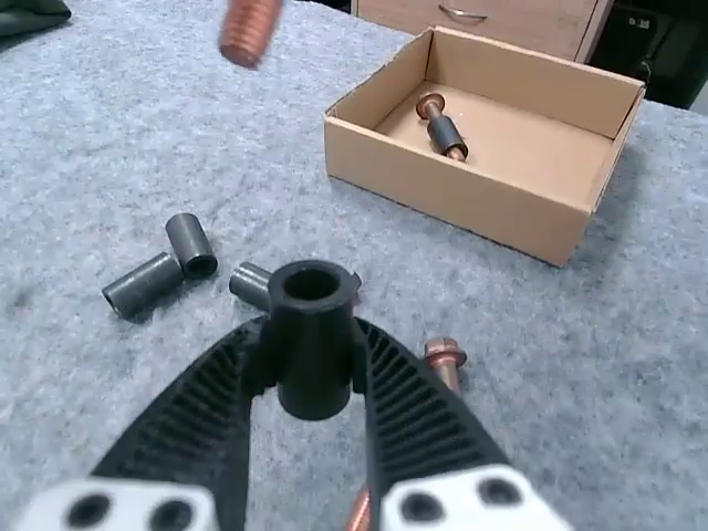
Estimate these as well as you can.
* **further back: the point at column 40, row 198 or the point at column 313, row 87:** point at column 313, row 87
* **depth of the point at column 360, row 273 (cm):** 26.2
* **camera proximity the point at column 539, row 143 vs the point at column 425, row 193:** point at column 425, row 193
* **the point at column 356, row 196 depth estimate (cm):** 30.3
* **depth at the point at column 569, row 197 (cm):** 30.1
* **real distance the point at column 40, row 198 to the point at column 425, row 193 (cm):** 22.4
